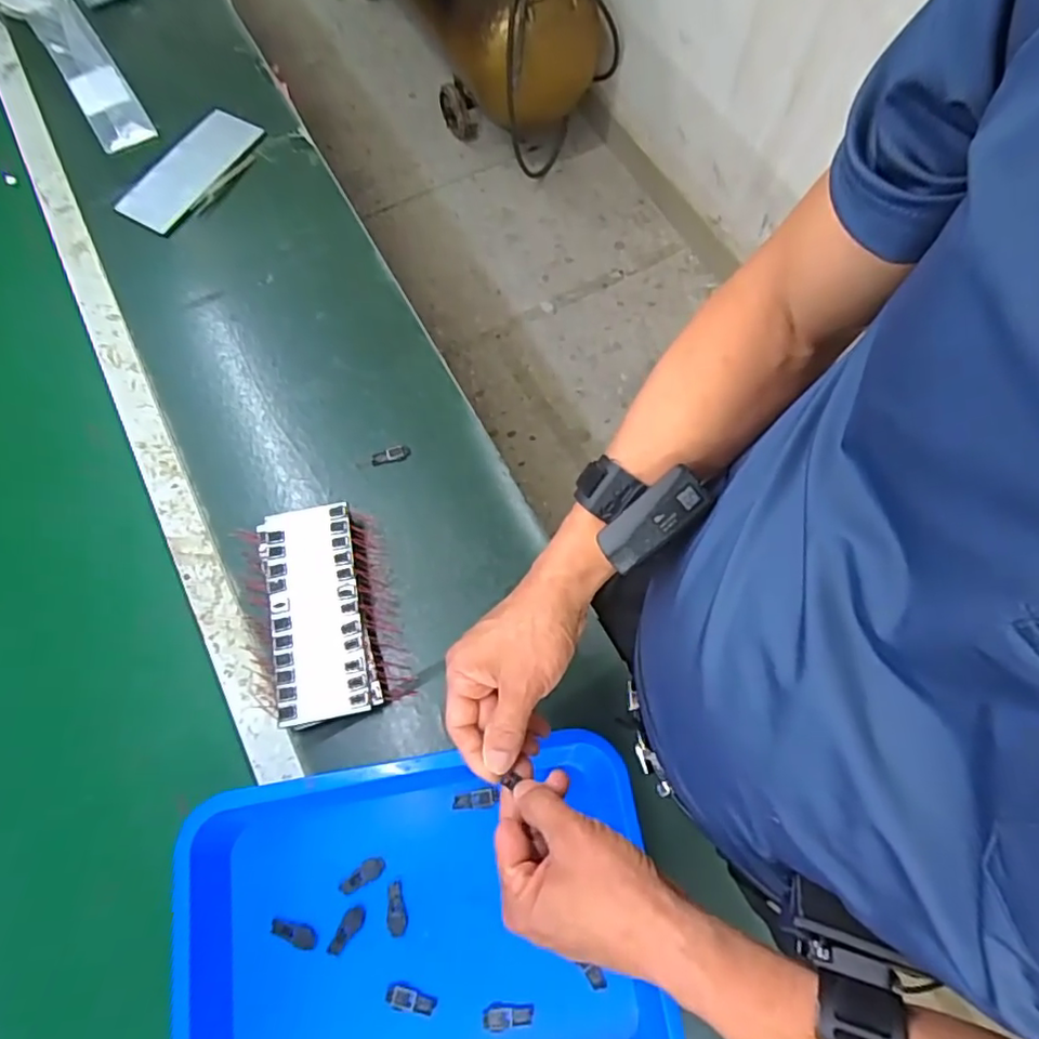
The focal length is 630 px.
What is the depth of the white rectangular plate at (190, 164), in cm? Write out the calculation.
Edge pixels: (138, 224), (246, 121)
Physical size ~ 18.7 cm
Size in pixels = sqrt((246 - 138)**2 + (224 - 121)**2) = 149 px
Distance = focal length * physical size / size in pixels = 630 * 18.7 / 149 = 79.1 cm
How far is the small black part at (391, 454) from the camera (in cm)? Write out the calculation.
Edge pixels: (371, 461), (411, 450)
Physical size ~ 4.4 cm
Size in pixels = sqrt((411 - 371)**2 + (461 - 450)**2) = 41 px
Distance = focal length * physical size / size in pixels = 630 * 4.4 / 41 = 67.6 cm
